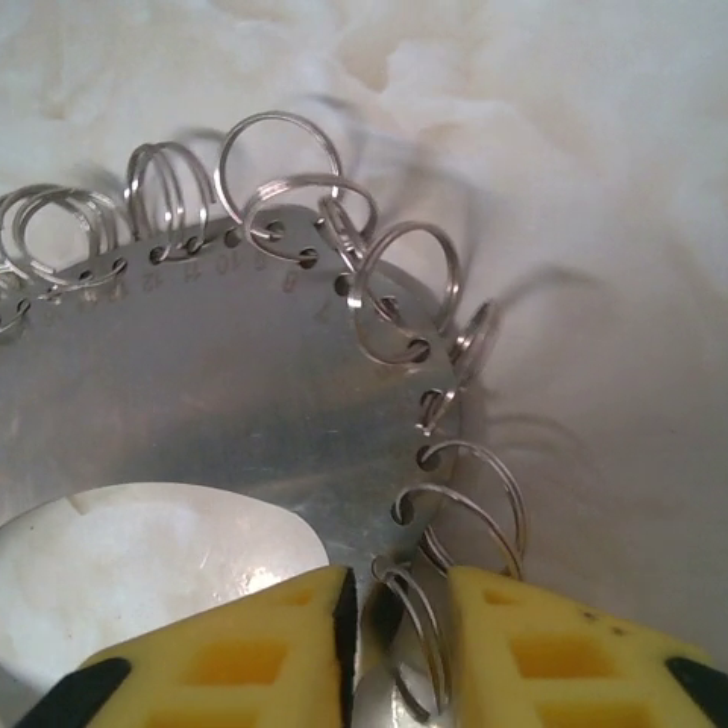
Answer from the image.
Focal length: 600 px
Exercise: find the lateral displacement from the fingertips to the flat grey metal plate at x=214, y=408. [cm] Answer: The side-to-side move that centers the gripper on the flat grey metal plate at x=214, y=408 is 3.5 cm left.
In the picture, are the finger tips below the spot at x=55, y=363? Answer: Yes.
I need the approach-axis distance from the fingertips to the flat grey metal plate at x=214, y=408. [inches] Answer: The approach depth from the fingertips to the flat grey metal plate at x=214, y=408 is about 1.2 in.
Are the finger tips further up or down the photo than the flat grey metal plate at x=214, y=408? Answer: The finger tips are further down in the photo.
